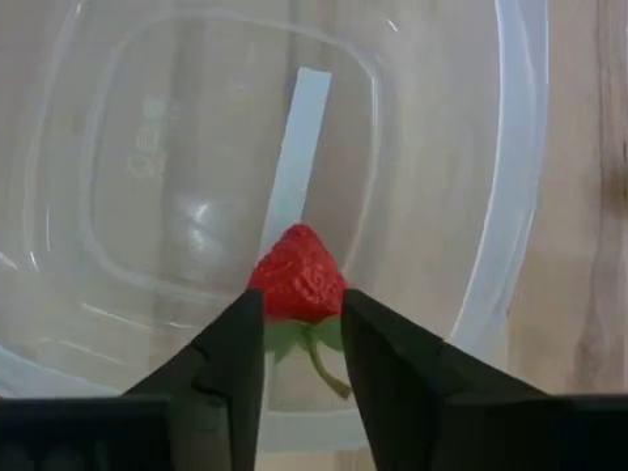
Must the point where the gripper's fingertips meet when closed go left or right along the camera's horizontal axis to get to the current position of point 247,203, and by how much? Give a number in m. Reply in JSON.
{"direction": "left", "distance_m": 0.024}

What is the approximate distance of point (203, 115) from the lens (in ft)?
0.515

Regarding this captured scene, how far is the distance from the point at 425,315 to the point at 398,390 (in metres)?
0.092

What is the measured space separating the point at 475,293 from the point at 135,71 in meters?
0.153

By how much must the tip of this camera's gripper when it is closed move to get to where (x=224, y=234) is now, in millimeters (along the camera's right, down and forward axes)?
(-33, -19, 46)

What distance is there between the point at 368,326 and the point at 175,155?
4.08 inches

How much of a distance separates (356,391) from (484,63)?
137 mm

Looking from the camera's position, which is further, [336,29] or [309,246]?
[336,29]

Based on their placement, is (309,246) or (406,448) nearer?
(406,448)

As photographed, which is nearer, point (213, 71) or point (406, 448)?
point (406, 448)

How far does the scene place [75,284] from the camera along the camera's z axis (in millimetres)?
149

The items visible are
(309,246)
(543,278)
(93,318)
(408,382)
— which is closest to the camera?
(408,382)

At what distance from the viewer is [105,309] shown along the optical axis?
14.9 cm

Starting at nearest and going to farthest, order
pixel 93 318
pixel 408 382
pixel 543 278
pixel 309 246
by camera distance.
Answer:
1. pixel 408 382
2. pixel 309 246
3. pixel 93 318
4. pixel 543 278

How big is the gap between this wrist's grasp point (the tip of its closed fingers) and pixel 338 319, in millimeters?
15

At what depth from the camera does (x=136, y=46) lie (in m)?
0.155

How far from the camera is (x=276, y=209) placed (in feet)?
0.517

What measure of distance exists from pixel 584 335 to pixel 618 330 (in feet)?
0.044

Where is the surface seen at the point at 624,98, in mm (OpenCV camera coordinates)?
(120, -53, 177)

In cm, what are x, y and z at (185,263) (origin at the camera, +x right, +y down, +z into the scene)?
(-4.8, 1.0, 15.4)

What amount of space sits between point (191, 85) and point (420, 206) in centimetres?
9.8

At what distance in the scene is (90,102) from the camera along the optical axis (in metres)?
0.152

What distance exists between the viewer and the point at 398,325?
0.086 metres

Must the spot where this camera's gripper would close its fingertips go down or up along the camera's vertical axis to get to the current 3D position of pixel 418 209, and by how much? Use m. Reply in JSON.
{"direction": "up", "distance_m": 0.028}

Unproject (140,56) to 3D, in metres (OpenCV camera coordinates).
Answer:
(-0.066, -0.068, 0.155)

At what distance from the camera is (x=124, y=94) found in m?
0.154

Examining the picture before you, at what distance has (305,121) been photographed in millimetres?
160
